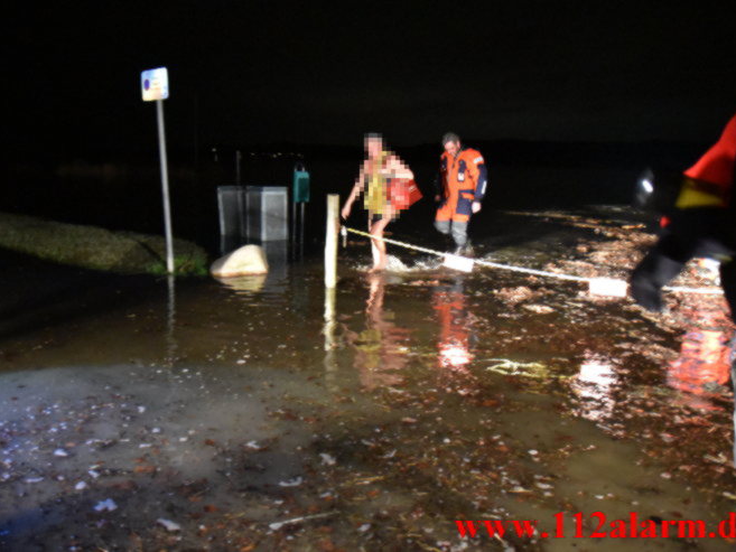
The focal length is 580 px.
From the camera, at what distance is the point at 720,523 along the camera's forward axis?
3.27 metres

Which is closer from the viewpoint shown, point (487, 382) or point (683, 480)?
point (683, 480)

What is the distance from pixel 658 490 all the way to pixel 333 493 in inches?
77.4

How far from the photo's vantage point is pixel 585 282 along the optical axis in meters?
9.87

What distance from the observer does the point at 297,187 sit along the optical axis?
1316 cm

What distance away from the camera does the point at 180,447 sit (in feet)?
12.9

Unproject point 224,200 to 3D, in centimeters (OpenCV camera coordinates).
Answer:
(-334, -175, 1352)

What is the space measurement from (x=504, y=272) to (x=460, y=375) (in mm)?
5455

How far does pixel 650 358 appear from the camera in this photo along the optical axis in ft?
19.6

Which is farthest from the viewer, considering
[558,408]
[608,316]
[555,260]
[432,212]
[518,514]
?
[432,212]

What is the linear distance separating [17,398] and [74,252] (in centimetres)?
674

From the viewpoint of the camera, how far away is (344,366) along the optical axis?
5.54 m

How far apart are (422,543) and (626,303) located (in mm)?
6249

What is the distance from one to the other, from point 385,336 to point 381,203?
145 inches

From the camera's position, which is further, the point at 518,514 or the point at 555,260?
the point at 555,260

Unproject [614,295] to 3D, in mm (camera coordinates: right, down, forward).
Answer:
(3411, 264, 8132)

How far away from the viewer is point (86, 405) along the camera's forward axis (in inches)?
178

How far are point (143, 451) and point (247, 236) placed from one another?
10.1 meters

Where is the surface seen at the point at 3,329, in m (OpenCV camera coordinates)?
(-4.06, 0.60, 6.44)

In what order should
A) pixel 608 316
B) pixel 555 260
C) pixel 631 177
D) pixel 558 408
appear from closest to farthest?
1. pixel 558 408
2. pixel 608 316
3. pixel 555 260
4. pixel 631 177

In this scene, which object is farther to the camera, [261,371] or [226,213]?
[226,213]

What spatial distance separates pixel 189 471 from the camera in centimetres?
363

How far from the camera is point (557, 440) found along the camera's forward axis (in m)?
4.17
